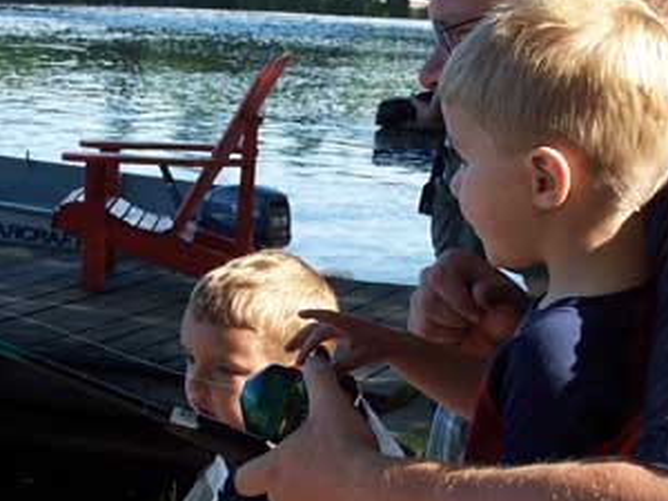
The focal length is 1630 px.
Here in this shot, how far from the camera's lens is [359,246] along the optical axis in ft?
59.8

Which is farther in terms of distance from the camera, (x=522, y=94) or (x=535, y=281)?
(x=535, y=281)

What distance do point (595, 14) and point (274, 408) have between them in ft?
2.65

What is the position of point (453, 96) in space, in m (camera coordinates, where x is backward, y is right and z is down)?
(-1.68, 0.12, -0.16)

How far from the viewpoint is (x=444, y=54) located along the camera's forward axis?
2.82 m

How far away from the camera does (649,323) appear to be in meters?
1.70

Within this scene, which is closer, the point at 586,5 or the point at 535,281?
the point at 586,5

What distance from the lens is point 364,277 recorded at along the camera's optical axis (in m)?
16.1

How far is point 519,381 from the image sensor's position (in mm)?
1707

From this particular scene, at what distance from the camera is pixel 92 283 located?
10485mm

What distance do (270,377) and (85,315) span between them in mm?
7818

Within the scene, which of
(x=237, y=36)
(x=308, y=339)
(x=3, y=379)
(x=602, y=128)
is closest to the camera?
(x=602, y=128)

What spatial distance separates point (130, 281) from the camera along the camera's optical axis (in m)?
11.0

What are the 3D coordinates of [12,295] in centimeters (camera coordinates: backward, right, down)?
(-1029, -202, 28)

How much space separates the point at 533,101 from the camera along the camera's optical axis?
1596 mm

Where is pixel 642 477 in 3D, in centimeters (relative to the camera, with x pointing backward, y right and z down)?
(-141, 27, 20)

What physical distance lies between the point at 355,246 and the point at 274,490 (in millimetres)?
16427

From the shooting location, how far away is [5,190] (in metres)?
13.6

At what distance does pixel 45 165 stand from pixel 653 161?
12123 mm

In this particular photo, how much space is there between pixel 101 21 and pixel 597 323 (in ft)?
203

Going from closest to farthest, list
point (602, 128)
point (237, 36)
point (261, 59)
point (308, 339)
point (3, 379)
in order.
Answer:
point (602, 128)
point (308, 339)
point (3, 379)
point (261, 59)
point (237, 36)

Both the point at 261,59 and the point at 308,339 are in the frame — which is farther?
the point at 261,59

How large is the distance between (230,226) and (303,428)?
9.21 metres
